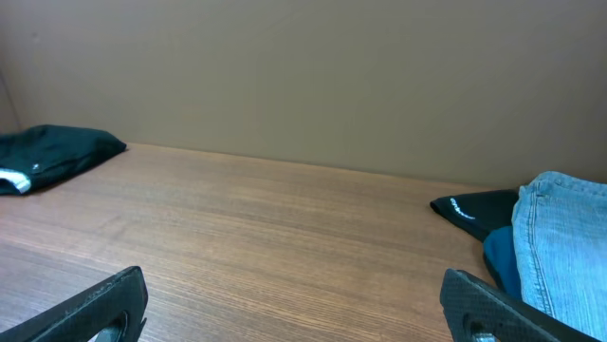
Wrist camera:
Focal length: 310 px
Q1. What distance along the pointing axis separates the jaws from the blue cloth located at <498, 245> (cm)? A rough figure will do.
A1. 24 cm

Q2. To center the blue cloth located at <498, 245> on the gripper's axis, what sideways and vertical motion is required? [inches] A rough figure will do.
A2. right: 10 in, down: 7 in

